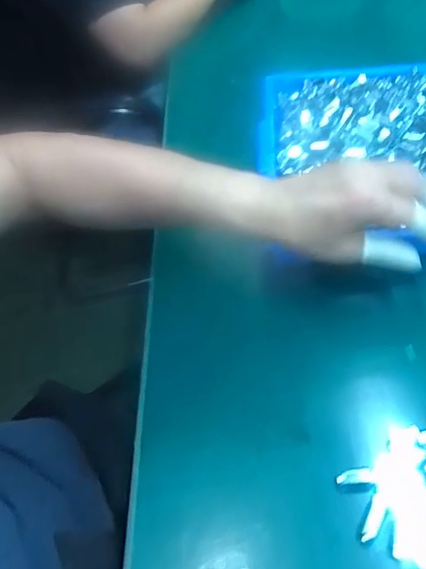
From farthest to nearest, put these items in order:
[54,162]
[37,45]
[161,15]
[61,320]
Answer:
[61,320] → [37,45] → [161,15] → [54,162]

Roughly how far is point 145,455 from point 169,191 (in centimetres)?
19.7

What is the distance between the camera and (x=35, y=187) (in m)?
0.374

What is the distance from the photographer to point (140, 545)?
36.6 centimetres

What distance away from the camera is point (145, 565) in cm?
36.1

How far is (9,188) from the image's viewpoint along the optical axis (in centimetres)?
37.4

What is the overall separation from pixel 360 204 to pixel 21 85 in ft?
2.865

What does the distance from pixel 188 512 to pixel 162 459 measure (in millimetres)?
40

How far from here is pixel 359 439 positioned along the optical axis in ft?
1.144

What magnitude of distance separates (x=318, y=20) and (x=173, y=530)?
0.944 m

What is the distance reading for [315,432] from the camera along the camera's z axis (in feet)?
1.191

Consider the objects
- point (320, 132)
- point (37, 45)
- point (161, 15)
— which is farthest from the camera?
point (37, 45)

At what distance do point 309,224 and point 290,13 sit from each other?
0.794m

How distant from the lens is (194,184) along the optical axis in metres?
0.352

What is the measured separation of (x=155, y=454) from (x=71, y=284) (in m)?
1.042

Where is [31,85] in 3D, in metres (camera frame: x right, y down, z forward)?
(-0.371, -0.416, 0.918)

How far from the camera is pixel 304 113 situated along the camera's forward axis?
0.466 m

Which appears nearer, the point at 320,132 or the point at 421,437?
the point at 421,437

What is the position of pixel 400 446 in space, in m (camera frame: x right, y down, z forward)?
(0.137, 0.110, 0.335)

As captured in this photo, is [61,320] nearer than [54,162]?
No

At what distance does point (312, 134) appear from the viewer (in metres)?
0.443

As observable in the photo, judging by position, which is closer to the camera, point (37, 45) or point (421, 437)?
point (421, 437)

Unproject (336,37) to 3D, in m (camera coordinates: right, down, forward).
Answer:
(0.282, -0.577, 0.895)
